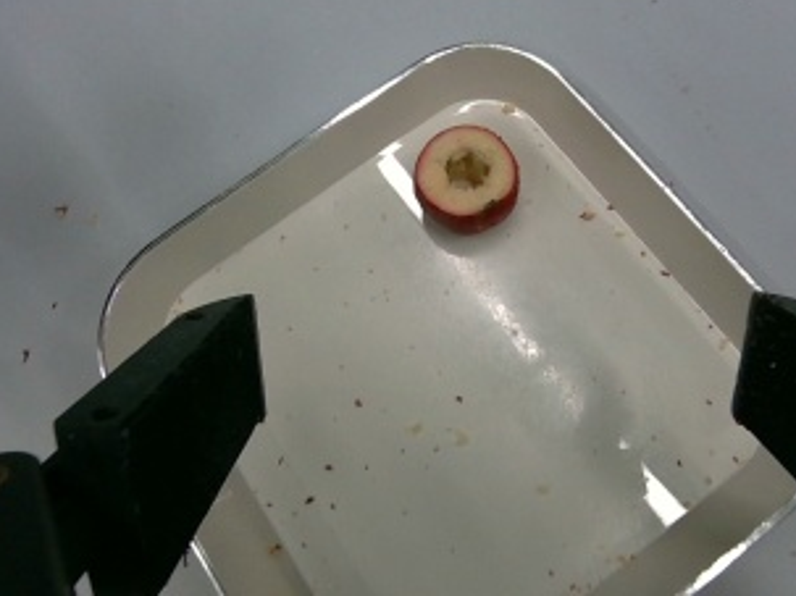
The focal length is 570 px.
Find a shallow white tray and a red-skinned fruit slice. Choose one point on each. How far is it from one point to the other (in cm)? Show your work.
Shallow white tray: at (497, 450), depth ≈ 15.2 cm
Red-skinned fruit slice: at (468, 171), depth ≈ 15.8 cm
Difference in the image plane ≈ 7.6 cm
Depth difference = 15.8 - 15.2 = 0.6 cm
Total distance = √(difference in the image plane² + depth difference²) = √(7.6² + 0.6²) = 7.6 cm
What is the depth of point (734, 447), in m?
0.149
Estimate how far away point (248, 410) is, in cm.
8.8
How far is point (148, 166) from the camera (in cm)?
18.6
